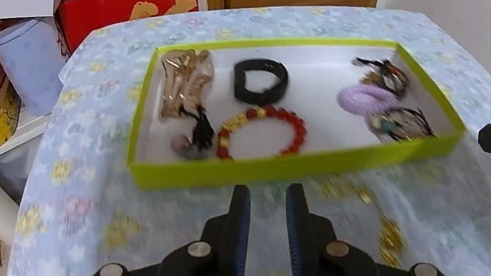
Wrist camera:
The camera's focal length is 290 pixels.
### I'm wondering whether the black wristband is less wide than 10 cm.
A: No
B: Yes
B

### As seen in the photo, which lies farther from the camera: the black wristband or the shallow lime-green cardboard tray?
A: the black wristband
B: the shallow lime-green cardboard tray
A

